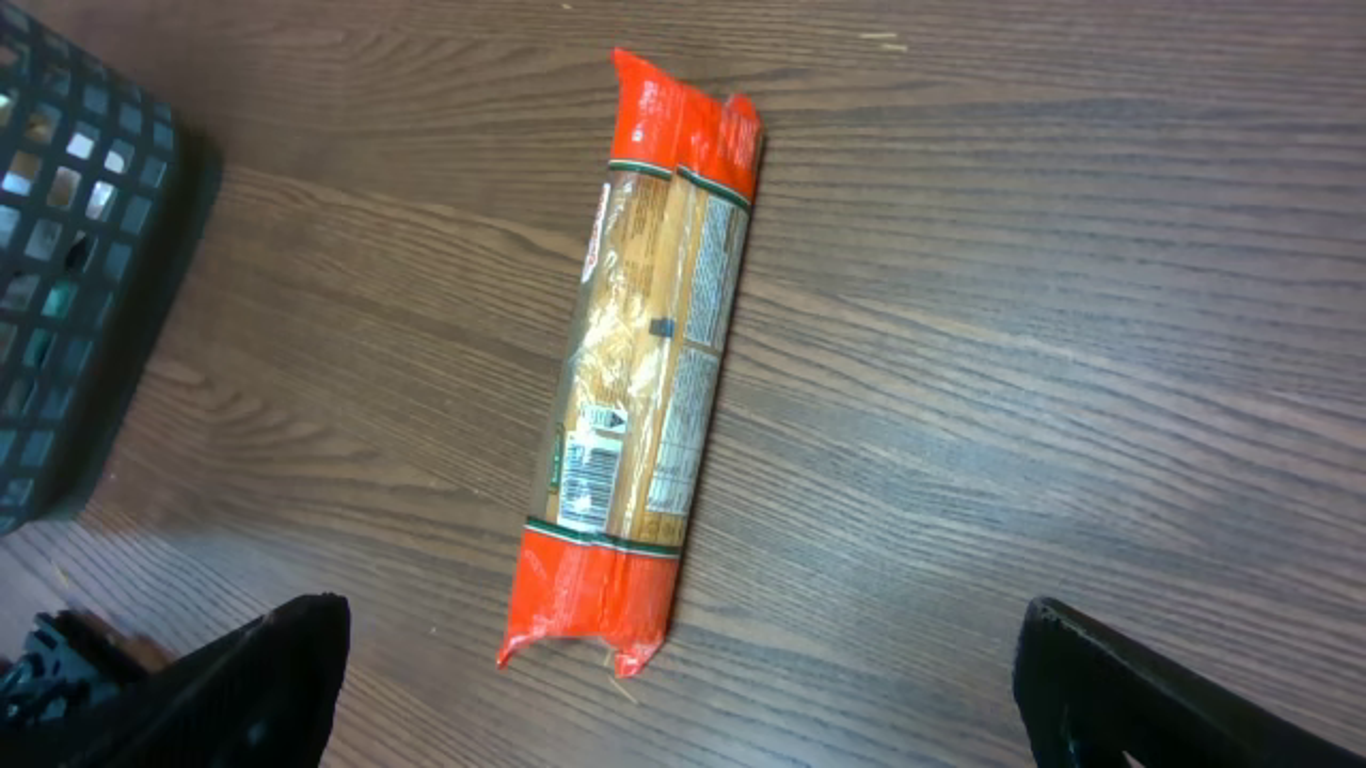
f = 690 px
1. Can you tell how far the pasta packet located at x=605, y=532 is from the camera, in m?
I'd estimate 0.318 meters.
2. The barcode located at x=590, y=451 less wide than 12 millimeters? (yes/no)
no
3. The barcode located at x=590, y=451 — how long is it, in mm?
That's around 44 millimeters.
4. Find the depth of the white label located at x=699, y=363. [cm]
Roughly 34.6 centimeters.
